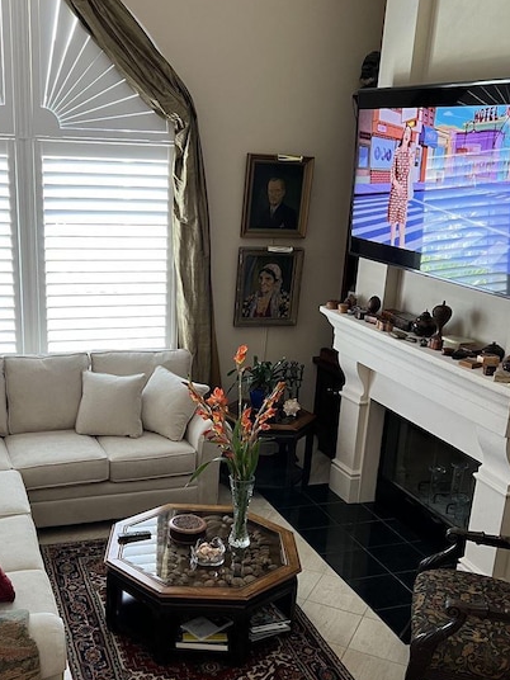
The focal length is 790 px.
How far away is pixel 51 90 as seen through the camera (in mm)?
5109

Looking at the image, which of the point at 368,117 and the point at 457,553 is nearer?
the point at 457,553

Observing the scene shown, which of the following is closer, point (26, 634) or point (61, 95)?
point (26, 634)

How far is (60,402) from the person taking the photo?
500 centimetres

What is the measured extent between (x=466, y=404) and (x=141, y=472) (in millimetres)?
1920

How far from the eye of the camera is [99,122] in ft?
17.2

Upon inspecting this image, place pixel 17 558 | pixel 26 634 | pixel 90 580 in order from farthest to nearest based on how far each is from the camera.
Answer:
pixel 90 580
pixel 17 558
pixel 26 634

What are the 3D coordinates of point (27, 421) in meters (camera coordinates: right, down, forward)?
(-1.46, 0.52, 4.93)

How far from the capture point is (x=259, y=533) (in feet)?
12.9

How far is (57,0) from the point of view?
4999 mm

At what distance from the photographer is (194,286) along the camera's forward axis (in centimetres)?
552

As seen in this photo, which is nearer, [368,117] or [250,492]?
[250,492]

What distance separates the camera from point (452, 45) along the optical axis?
178 inches

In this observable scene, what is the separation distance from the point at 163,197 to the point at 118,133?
506 millimetres

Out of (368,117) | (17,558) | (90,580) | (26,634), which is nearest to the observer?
(26,634)

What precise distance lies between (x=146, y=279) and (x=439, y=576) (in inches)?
117

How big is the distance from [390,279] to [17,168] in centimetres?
249

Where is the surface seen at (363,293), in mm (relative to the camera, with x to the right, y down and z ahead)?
(717, -301, 5331)

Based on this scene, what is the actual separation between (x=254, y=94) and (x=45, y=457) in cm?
287

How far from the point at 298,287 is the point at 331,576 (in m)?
2.31

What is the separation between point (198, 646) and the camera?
3.44m

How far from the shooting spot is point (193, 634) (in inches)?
136

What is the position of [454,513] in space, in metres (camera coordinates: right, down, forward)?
(1.19, 1.04, 4.70)
